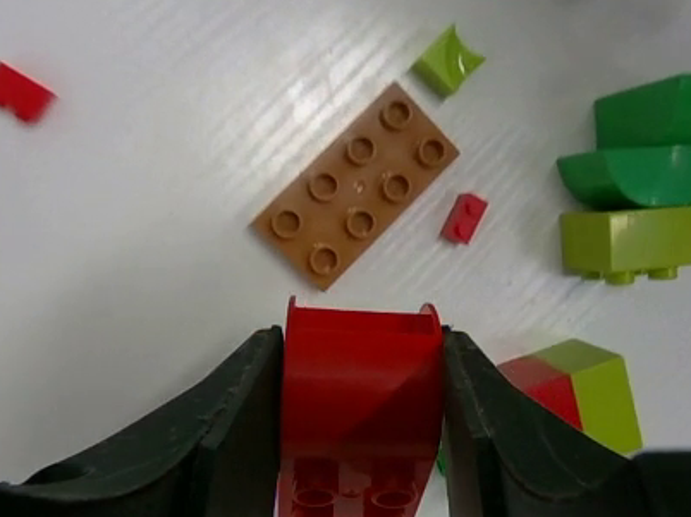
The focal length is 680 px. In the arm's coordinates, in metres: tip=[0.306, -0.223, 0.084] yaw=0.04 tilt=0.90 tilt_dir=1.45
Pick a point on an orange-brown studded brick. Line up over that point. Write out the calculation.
Orange-brown studded brick: pixel (324, 220)
Where the gripper would land: (362, 347)
Offset right in the picture ≈ -0.003 m
Offset up in the picture ≈ 0.033 m
Picture right, in the arm's axes = (cos(yaw), sin(yaw)) = (cos(0.04), sin(0.04)) = (0.999, 0.040)
Picture up, in the arm's axes = (-sin(yaw), cos(yaw)) = (-0.040, 0.999)
Move = offset right * picture right + offset up * picture up = -0.003 * (0.999, 0.040) + 0.033 * (-0.040, 0.999) = (-0.004, 0.033) m
Target = tip + move = (0.306, -0.223) + (-0.004, 0.033) = (0.302, -0.190) m
Length of the move = sqrt((-0.004)^2 + 0.033^2) = 0.033 m
Lined up before moving (within 0.02 m)? 0.033 >= 0.02, so no
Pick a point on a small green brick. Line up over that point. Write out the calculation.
Small green brick: pixel (446, 64)
Where the gripper would land: (362, 347)
Offset right in the picture ≈ 0.036 m
Offset up in the picture ≈ 0.084 m
Picture right, in the arm's axes = (cos(yaw), sin(yaw)) = (cos(0.04), sin(0.04)) = (0.999, 0.040)
Picture up, in the arm's axes = (-sin(yaw), cos(yaw)) = (-0.040, 0.999)
Move = offset right * picture right + offset up * picture up = 0.036 * (0.999, 0.040) + 0.084 * (-0.040, 0.999) = (0.033, 0.085) m
Target = tip + move = (0.306, -0.223) + (0.033, 0.085) = (0.339, -0.138) m
Length of the move = sqrt(0.033^2 + 0.085^2) = 0.091 m
Lined up before moving (within 0.02 m)? 0.091 >= 0.02, so no
